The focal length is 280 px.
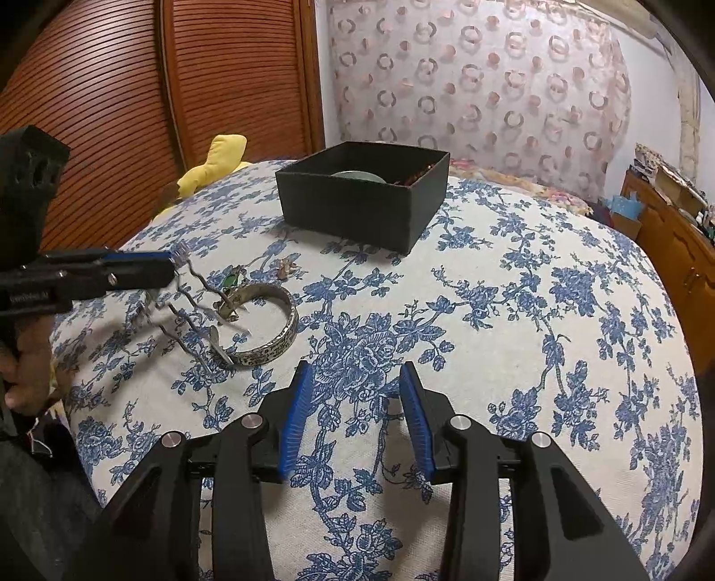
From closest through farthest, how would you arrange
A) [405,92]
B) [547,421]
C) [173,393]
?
[547,421], [173,393], [405,92]

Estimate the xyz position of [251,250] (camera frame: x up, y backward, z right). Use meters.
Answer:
(0.047, -0.235, -0.095)

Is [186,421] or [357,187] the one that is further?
[357,187]

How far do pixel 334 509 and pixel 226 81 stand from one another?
1188 millimetres

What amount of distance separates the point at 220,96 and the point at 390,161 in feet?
2.959

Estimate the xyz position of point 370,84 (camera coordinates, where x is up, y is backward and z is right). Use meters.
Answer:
(1.690, -1.650, 0.111)

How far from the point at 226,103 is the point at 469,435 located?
115.9 centimetres

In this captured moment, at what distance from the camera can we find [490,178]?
1081mm

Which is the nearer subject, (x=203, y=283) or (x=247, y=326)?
(x=247, y=326)

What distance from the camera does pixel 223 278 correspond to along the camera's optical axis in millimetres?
209

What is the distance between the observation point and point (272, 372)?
0.478 feet

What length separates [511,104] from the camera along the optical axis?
130.3 cm

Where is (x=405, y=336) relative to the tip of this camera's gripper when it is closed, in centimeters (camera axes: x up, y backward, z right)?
(1.6, -2.9, 2.8)

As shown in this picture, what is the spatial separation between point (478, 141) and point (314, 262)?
6.641 feet

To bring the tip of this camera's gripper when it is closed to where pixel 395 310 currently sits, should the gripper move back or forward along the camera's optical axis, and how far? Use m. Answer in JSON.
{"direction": "forward", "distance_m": 0.044}

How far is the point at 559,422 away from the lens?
107mm

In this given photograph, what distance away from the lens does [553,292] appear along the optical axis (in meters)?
0.174

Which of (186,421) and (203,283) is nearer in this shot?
(186,421)

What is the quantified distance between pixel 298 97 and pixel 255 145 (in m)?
0.376

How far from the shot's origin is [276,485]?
102mm

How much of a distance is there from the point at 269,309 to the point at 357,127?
229.4 centimetres

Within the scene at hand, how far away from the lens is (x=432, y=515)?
88 mm

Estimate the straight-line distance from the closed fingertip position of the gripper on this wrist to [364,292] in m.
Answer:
0.072

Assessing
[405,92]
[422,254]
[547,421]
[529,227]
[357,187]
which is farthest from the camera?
[405,92]

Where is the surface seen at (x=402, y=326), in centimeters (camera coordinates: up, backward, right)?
(-1.5, -16.4, 2.8)

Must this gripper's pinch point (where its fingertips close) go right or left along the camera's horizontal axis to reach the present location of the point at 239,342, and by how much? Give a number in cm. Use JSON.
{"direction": "left", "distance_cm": 7.4}

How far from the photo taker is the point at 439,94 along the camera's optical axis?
150.5 cm
